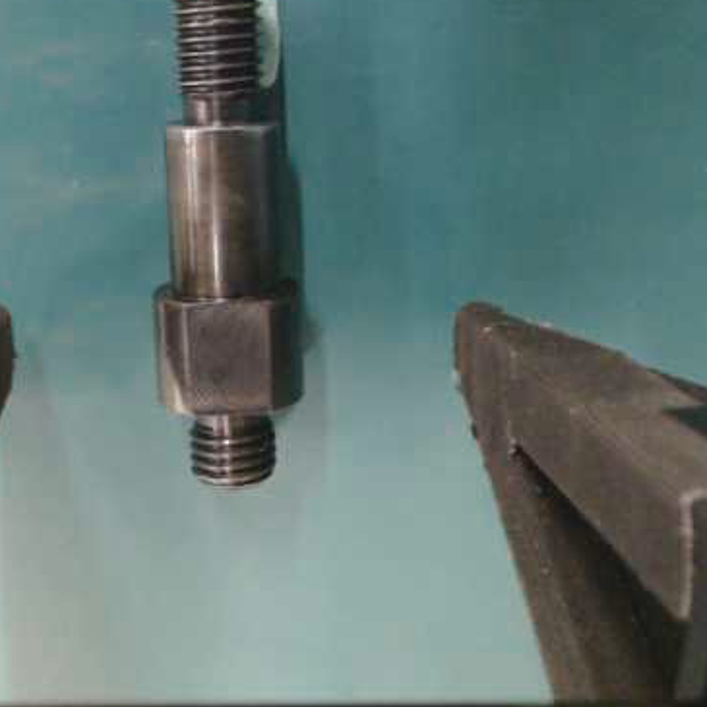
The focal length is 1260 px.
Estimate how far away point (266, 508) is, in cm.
18.6
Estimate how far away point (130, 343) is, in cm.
17.9
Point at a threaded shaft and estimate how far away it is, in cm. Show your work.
Location: (231, 446)
Edge pixels: (192, 452), (274, 452)
Size in the image = 274 - 192 = 82 px
Real size ≈ 1.1 cm
Distance from the camera = focal length * real size / size in the image = 1260 * 1.1 / 82 = 16.9 cm
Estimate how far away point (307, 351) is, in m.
0.180
